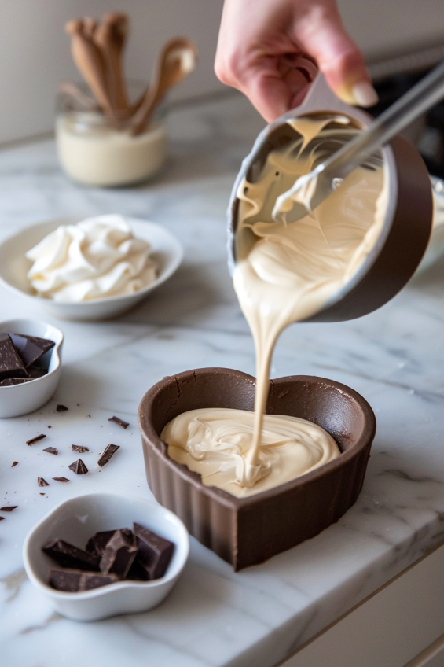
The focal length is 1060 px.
What's the grasp width for the saucepan at x=398, y=211 in centimeters?
Answer:
Around 11.4 centimetres
Give your best guess for how wide the glass jar at x=106, y=141 is. Report lengths in centimeters.
Answer:
Around 10.3 centimetres
Can I get the width of the white ceramic bowl at x=78, y=534 in centimeters?
Answer:
Around 8.9 centimetres
Along the viewing direction, how far away is the white ceramic bowl at x=78, y=534 in centimeters?
Answer:
Around 58.6 centimetres
Determine whether the chocolate crust shell at x=275, y=505 is wider than 30 centimetres. (yes/no)
Answer:
No
What's the camera's distance to the glass jar at x=106, y=141 in centimeters?
Answer:
Around 96.4 centimetres
The wooden spoon at x=90, y=65 — how wide is it in reality in centimeters?
Answer:
Around 2.5 centimetres
